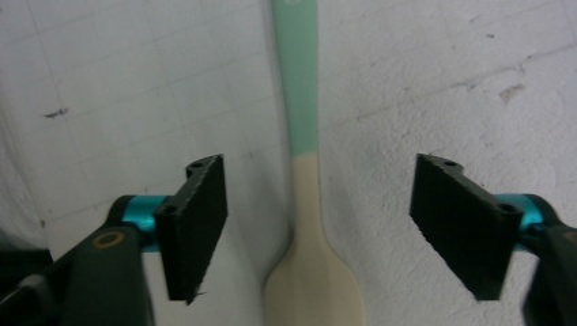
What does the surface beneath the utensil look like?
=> It is a whitish, scuffed surface with faint grid lines on part of it.
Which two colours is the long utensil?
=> Pale green and beige
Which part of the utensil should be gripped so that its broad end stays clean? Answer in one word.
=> Handle
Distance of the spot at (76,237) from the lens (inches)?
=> 5.2 inches, roughly.
